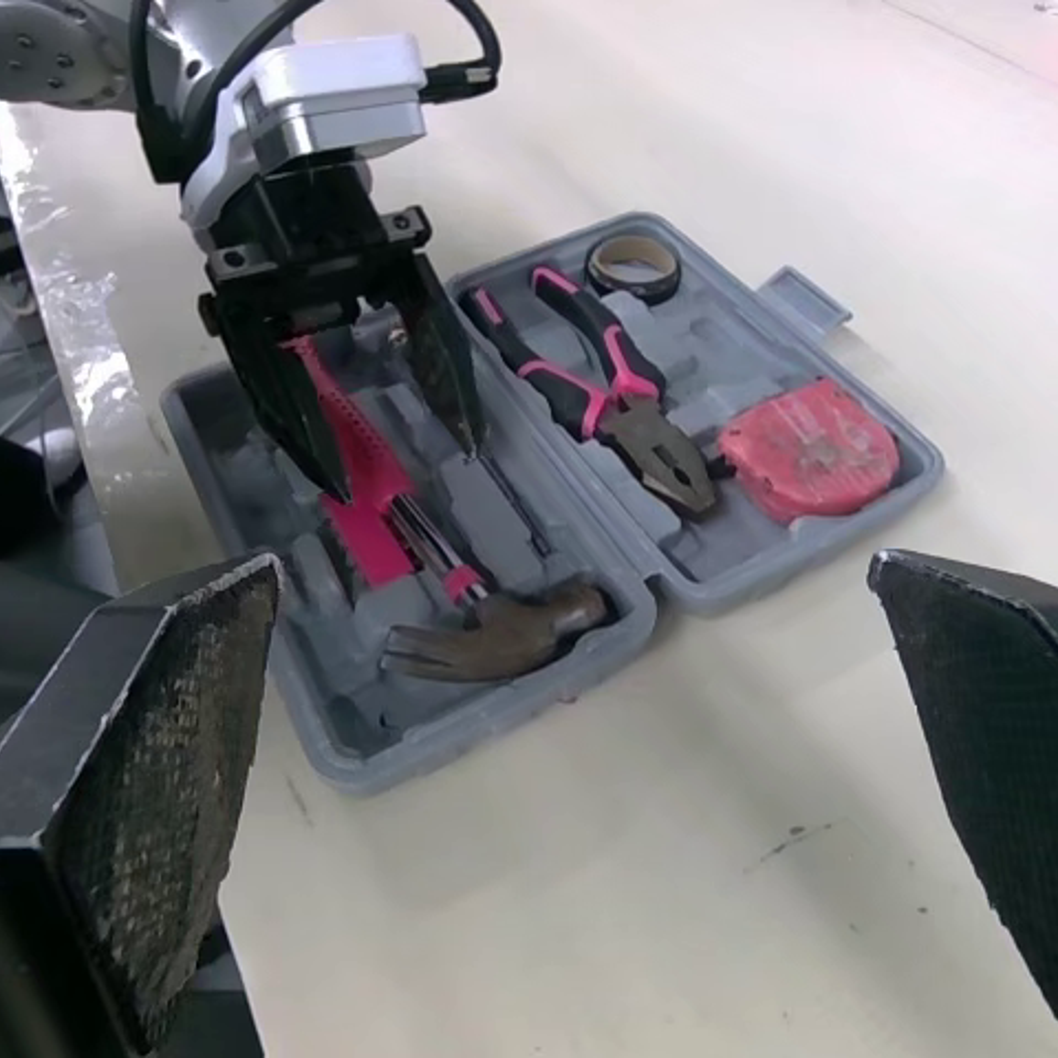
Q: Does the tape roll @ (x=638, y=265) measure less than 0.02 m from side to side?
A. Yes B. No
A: B
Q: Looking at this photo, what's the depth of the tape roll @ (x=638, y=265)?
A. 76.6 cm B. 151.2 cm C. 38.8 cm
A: C
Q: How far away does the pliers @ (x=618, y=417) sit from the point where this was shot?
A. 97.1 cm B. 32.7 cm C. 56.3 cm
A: B
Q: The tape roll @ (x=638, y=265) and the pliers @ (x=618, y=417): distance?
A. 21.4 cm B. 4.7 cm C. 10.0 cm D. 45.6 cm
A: C
